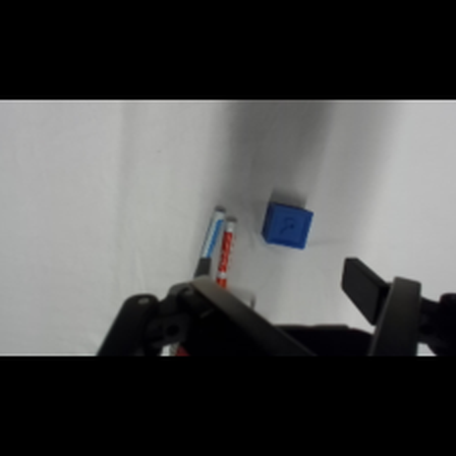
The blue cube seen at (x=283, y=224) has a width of 0.06 m.
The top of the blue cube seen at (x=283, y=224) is 0.06 m above the tabletop.
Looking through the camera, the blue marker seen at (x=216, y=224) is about 0.38 m away.
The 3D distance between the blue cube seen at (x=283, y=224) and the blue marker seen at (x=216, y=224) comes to 0.10 m.
